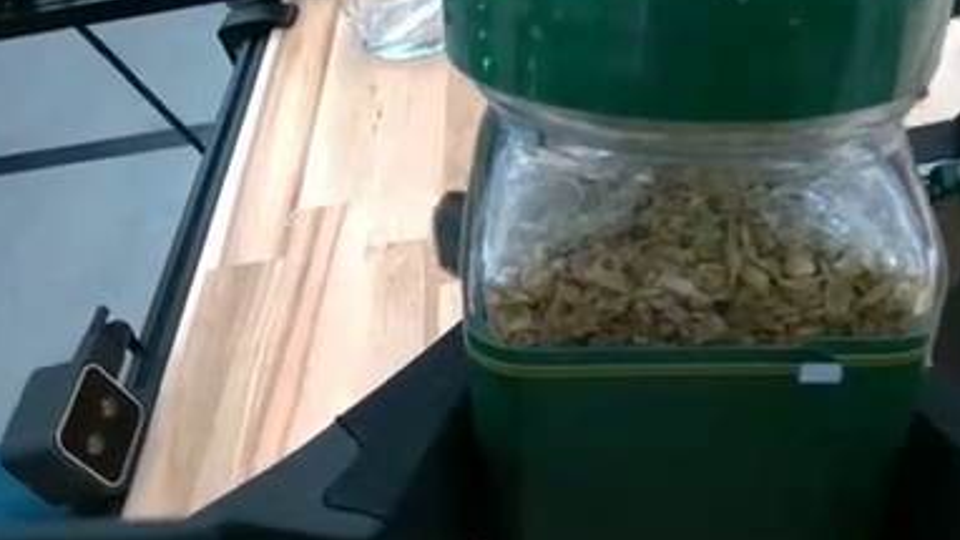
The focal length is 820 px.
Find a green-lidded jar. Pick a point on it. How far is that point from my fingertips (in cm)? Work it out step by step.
Where the fingertips would meet: at (671, 361), depth ≈ 10.9 cm
Green-lidded jar: at (697, 11), depth ≈ 5.5 cm
Forward = object depth − fingertip depth = 5.5 − 10.9 = -5.4 cm
Right of the fingertips ≈ -0.3 cm
Down from the fingertips ≈ -3.3 cm
Straight-line distance = √(forward² + right² + down²) = √((-5.4)² + (-0.3)² + (-3.3)²) = 6.3 cm
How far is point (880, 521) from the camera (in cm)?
8.3
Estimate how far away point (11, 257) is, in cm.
167.5
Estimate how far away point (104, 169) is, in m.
1.840
